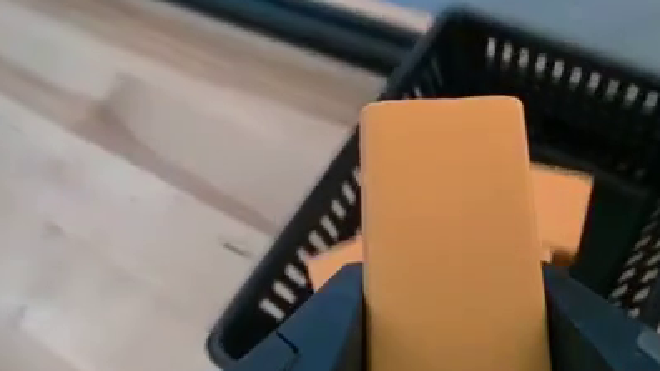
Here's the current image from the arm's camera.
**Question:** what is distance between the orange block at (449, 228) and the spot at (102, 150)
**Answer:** 10.0 inches

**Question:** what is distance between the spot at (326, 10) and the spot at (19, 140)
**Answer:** 7.3 inches

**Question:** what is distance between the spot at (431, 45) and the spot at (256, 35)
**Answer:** 5.2 inches

